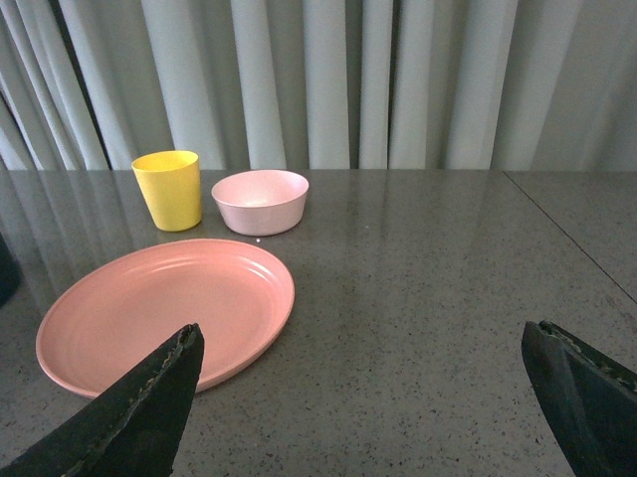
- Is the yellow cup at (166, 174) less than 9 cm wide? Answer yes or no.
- Yes
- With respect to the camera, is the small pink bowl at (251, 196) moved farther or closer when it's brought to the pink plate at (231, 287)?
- Closer
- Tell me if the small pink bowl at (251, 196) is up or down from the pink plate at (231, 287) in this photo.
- Up
